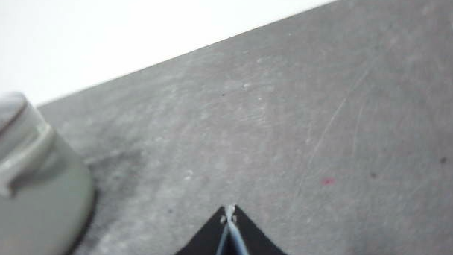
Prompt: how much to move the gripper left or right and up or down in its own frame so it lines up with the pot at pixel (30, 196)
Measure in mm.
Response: Move 174 mm to the left and 73 mm down.

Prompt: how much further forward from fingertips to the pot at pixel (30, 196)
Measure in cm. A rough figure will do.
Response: 15 cm more.

